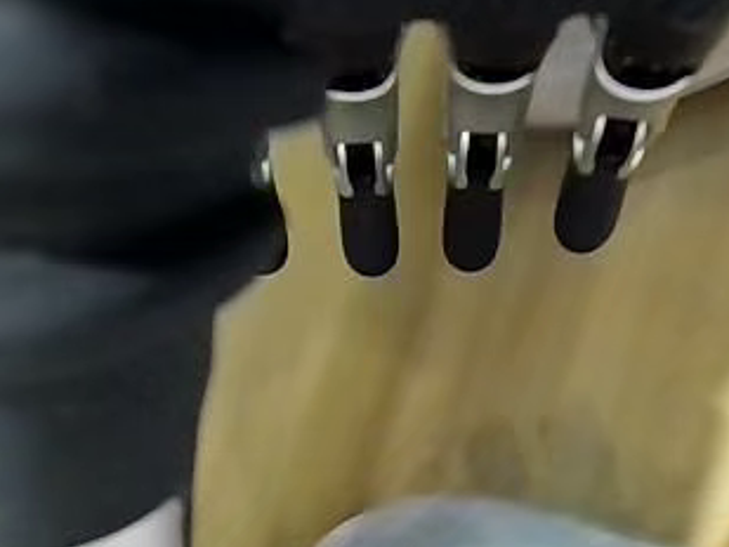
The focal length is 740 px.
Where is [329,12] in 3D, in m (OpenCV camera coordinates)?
(-0.003, -0.019, 0.061)

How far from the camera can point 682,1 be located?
0.08 meters

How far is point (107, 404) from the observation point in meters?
0.06

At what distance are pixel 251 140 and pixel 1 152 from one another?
0.060 ft

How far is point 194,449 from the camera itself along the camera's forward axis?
67mm

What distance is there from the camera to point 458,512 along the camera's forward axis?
196 mm

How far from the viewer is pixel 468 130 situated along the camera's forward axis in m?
0.15

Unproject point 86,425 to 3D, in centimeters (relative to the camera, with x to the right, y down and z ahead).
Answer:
(-2.1, 1.2, 5.5)

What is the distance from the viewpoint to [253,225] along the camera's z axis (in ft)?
0.20

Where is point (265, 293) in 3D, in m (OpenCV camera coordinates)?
(-0.028, 0.006, 0.214)

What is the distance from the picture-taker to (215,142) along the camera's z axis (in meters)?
0.06

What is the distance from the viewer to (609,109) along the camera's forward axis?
0.455 ft

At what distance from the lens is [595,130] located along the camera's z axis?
0.15 m

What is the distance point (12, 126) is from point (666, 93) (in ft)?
0.37

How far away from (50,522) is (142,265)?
22mm
